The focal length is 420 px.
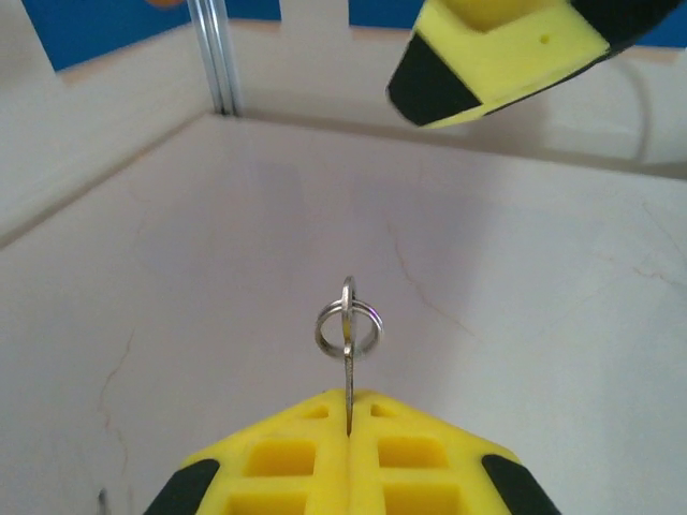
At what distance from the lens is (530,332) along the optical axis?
0.337m

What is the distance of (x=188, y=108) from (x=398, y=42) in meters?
0.351

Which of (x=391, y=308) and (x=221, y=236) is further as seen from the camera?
(x=221, y=236)

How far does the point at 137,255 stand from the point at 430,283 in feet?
0.960

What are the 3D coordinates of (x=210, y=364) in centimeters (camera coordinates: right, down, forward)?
(-10.3, 8.3, 32.5)

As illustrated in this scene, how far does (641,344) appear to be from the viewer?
32.2 centimetres

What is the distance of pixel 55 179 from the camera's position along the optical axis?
1.659 feet

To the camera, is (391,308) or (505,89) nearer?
(505,89)

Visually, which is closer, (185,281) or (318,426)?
(318,426)

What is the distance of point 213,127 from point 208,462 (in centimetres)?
66.7

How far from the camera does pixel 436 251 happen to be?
1.365 ft

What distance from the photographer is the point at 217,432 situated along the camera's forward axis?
282 mm

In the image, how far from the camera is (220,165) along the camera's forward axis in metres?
0.565

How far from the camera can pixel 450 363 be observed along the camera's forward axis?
318mm

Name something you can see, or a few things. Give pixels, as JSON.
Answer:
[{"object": "split ring", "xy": [347, 324]}, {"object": "key", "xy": [349, 370]}]

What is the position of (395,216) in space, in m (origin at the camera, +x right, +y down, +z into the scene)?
(0.056, -0.044, 0.463)

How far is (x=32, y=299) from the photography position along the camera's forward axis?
1.259 ft

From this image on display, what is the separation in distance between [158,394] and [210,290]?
0.352 feet
